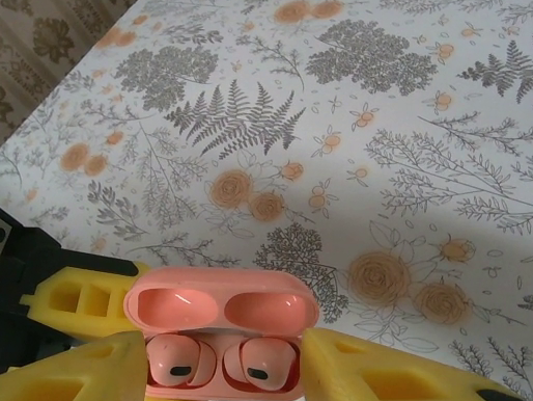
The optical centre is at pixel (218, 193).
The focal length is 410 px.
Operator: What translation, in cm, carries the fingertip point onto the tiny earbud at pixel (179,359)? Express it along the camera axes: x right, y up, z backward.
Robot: (-1.3, -1.3, -2.6)
